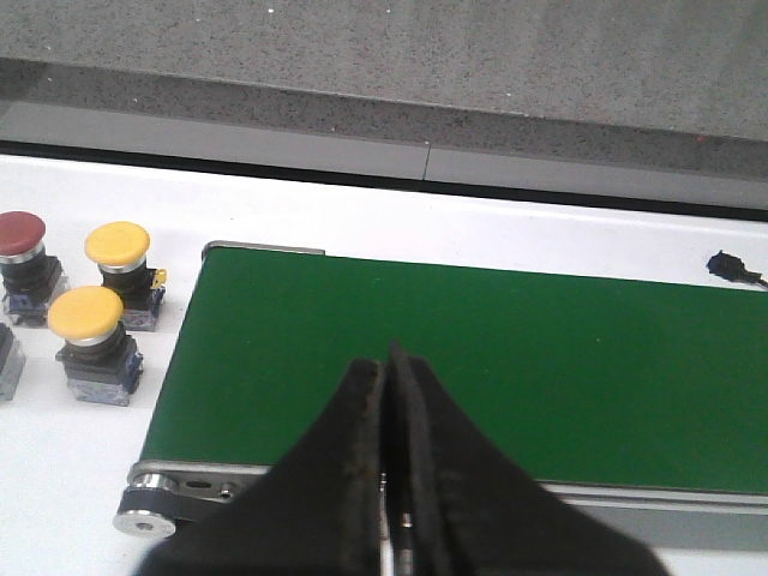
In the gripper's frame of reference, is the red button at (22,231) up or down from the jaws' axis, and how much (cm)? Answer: The gripper should go 3.9 cm down.
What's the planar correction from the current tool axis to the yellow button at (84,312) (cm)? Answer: Shift 16.3 cm left and 7.0 cm down.
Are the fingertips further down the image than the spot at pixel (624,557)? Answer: No.
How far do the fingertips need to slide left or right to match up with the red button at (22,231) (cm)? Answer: Around 22.0 cm left.
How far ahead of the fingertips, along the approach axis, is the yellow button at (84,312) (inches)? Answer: Something like 8.1 in.
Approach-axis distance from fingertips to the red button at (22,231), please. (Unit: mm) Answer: Roughly 258 mm ahead of the tips.
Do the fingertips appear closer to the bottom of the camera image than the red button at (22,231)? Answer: Yes.
